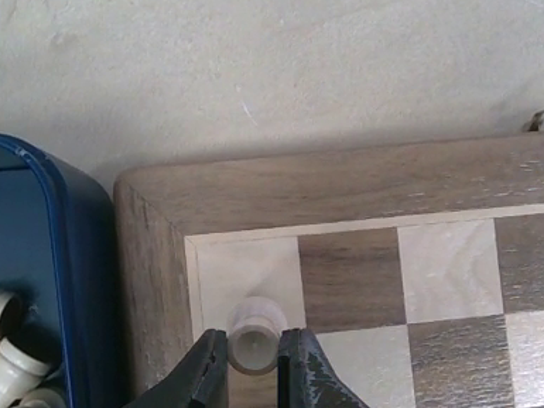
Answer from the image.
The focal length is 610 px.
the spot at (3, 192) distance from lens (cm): 20.6
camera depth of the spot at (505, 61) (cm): 21.7
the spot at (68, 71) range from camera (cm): 21.4
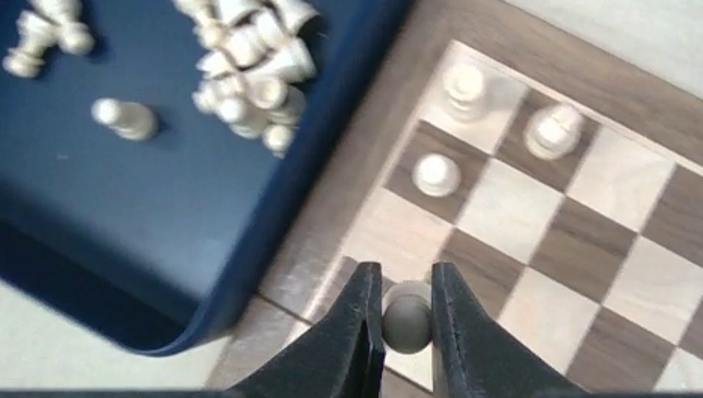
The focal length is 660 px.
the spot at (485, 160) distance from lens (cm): 24.3
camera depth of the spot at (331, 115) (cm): 23.6
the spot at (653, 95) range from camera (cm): 23.4
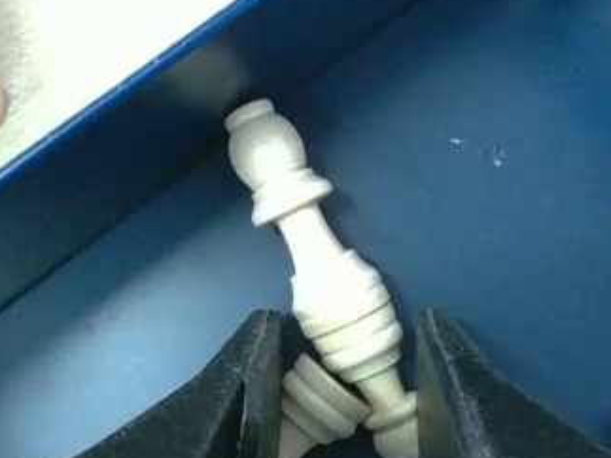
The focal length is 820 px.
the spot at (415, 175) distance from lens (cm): 15.8
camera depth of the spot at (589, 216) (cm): 15.6
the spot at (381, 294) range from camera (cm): 14.3
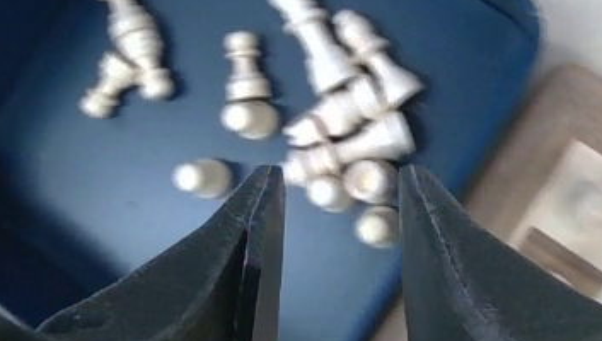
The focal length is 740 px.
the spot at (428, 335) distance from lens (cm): 9.6
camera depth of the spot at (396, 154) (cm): 27.2
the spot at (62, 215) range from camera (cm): 31.9
